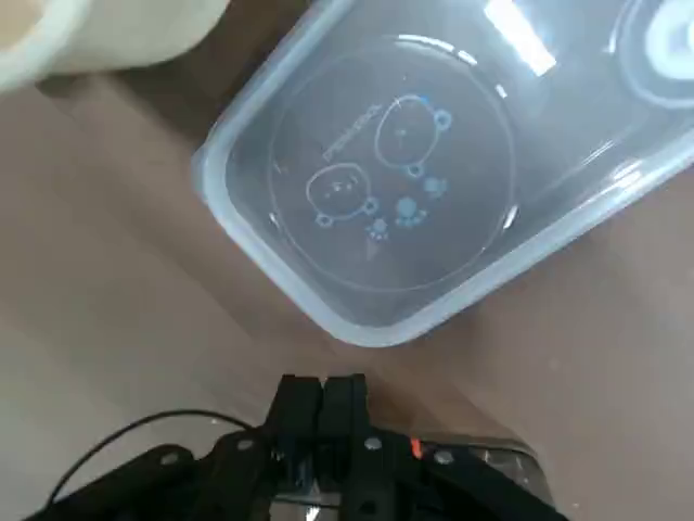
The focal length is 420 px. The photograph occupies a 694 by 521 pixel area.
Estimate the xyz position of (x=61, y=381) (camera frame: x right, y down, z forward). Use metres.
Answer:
(-0.161, 0.065, 0.232)

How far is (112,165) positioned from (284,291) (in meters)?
0.087

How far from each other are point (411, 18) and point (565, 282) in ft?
0.354

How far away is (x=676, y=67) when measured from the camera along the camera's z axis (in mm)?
124

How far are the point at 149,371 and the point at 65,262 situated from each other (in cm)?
6.7

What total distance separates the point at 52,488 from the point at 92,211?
0.707 feet

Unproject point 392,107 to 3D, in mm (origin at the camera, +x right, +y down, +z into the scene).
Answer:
(14, -54, 143)

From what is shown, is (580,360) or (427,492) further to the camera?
(580,360)

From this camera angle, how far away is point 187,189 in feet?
0.555

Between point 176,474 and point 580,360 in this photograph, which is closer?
point 176,474

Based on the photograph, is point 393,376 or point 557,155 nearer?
point 557,155

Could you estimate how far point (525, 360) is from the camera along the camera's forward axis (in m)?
0.175

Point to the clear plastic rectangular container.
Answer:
(434, 173)

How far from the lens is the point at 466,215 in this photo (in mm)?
153

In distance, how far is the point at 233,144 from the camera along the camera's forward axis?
15.7 cm

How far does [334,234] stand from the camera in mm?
166

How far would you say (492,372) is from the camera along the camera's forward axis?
180mm

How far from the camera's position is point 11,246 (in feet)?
0.650
